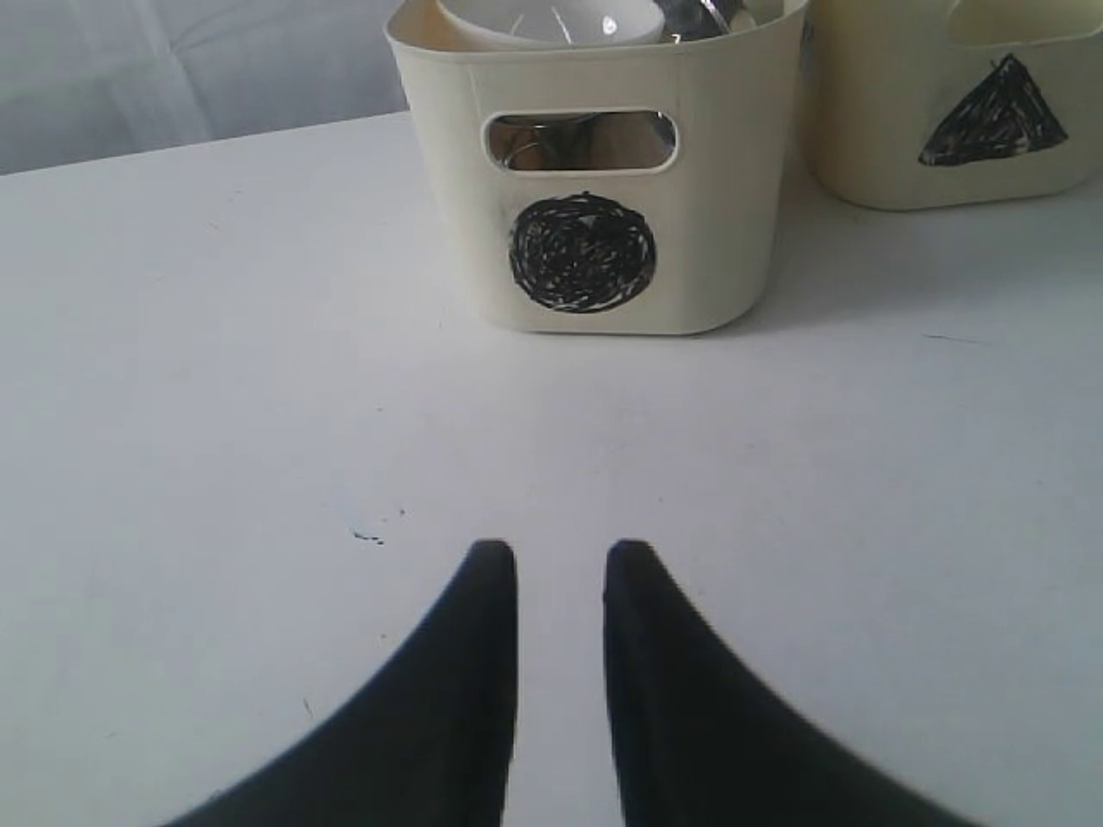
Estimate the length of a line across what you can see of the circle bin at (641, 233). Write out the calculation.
Actual size ≈ 15.7 cm
Opposite edges: (426, 167), (781, 167)
Size in the image = 781 - 426 = 355 px
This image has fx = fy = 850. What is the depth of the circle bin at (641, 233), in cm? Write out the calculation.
Depth = focal length · actual size / size in the image = 850 · 15.7 / 355 = 37.6 cm
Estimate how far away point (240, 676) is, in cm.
28.8
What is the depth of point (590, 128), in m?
0.39
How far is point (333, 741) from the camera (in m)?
0.07
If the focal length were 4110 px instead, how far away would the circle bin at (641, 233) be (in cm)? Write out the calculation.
Depth = focal length · actual size / size in the image = 4110 · 15.7 / 355 = 181.8 cm
